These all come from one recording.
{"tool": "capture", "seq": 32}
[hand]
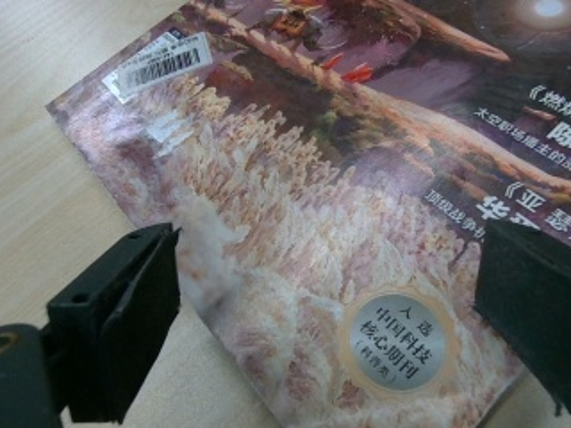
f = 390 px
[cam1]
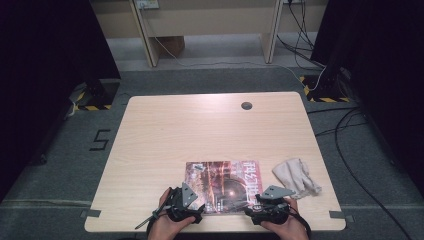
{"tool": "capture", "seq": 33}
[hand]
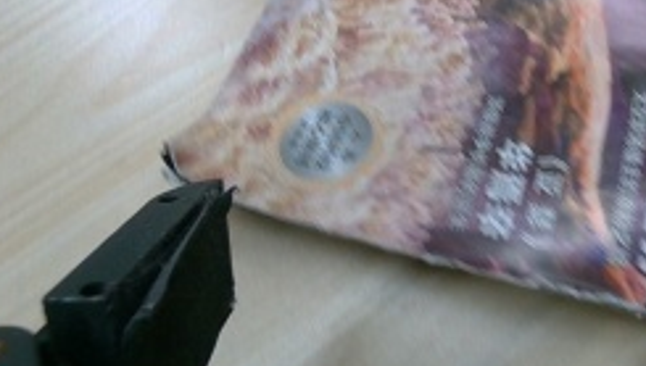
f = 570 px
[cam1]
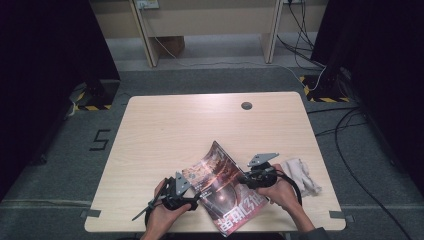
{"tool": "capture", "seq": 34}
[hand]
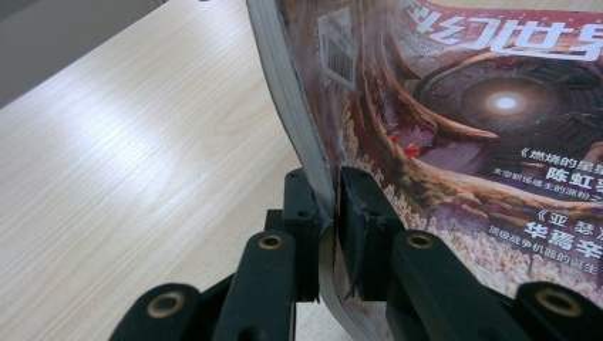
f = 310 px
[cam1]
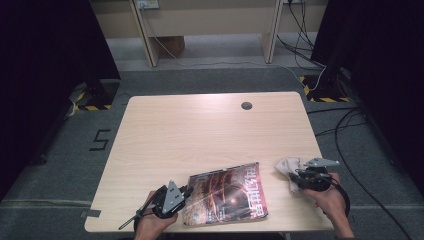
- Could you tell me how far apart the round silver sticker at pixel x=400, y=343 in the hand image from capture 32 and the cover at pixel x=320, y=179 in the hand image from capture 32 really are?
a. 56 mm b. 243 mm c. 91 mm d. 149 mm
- a. 56 mm
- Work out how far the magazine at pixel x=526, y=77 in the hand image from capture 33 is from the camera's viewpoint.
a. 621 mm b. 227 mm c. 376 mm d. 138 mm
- d. 138 mm
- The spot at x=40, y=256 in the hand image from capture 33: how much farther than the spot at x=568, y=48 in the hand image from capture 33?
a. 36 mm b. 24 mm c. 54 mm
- b. 24 mm
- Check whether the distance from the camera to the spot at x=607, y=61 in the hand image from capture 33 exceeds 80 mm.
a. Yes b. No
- a. Yes
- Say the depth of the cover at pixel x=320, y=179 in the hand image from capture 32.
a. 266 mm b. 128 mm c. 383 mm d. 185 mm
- b. 128 mm
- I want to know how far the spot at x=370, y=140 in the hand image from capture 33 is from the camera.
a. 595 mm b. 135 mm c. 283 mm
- b. 135 mm
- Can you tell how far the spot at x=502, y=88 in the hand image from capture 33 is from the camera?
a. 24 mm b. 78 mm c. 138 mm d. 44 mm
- c. 138 mm
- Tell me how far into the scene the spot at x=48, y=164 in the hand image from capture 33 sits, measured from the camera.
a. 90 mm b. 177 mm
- b. 177 mm
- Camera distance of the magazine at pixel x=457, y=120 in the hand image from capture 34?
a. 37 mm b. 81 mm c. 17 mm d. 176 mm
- d. 176 mm
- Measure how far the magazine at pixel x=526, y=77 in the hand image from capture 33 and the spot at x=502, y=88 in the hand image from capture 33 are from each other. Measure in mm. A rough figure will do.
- 7 mm
